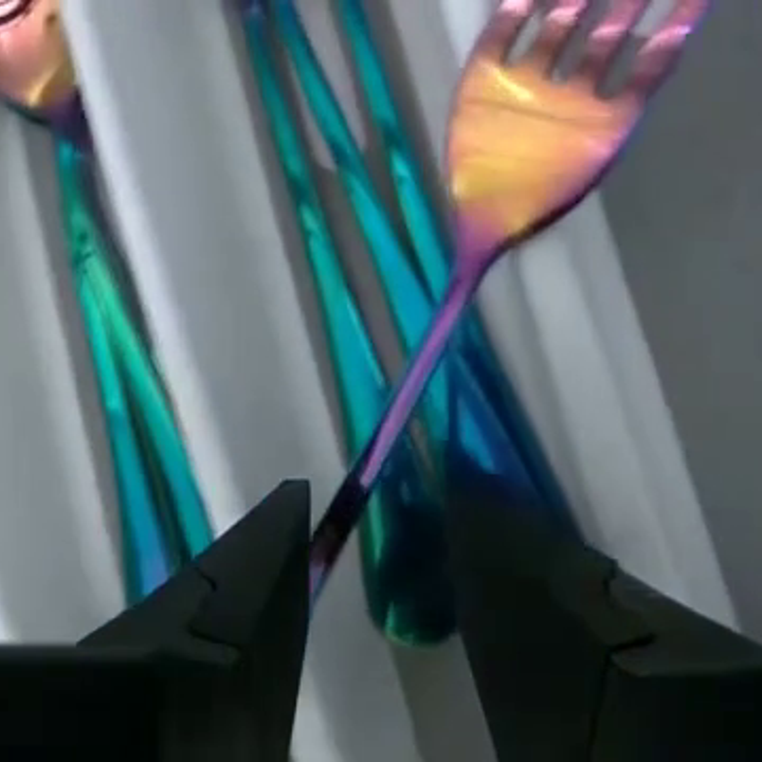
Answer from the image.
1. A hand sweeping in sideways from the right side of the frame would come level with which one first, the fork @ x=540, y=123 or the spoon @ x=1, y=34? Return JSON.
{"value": "the fork"}
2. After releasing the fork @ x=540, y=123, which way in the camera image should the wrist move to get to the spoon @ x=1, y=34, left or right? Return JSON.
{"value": "left"}
